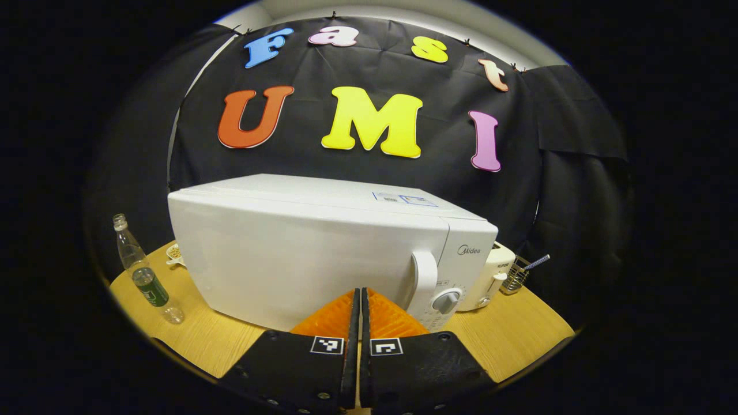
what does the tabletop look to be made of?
Light-colored wood
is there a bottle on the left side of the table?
Yes, a clear bottle is on the left.
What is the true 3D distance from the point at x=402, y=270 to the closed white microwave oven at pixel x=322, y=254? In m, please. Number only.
0.074
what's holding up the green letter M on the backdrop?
The M is yellow, not green.
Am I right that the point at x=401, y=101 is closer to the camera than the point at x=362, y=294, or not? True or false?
false
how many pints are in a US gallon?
There are 8 pints in a US gallon.
